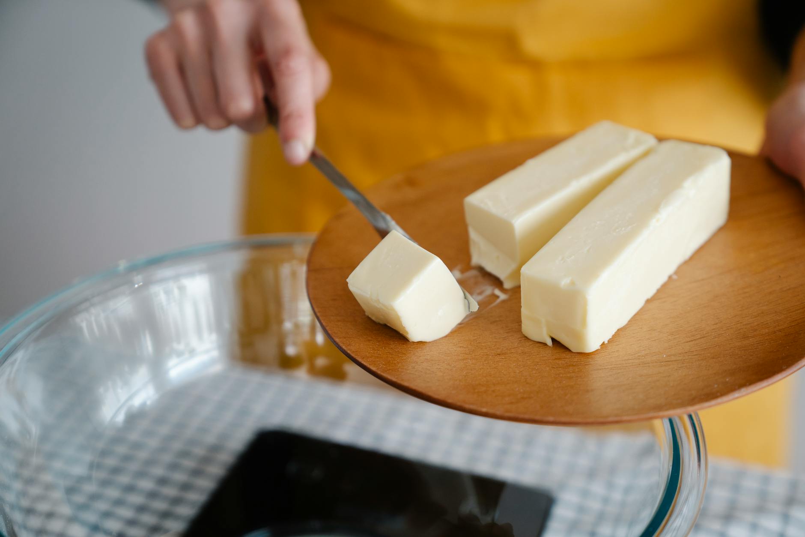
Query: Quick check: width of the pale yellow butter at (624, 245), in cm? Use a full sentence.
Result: The physical width of the pale yellow butter at (624, 245) comes out to 3.8 cm.
